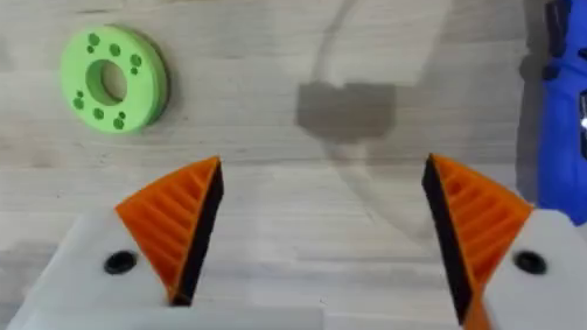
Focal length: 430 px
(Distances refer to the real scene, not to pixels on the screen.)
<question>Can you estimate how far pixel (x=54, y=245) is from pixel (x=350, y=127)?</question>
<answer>33.0 centimeters</answer>
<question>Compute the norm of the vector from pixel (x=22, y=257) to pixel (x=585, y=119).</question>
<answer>52.7 centimeters</answer>
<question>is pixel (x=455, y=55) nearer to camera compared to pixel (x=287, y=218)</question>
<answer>yes</answer>
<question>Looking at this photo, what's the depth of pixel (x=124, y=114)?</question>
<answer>36.7 centimeters</answer>
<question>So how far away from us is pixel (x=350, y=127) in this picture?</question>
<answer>33.8 centimeters</answer>
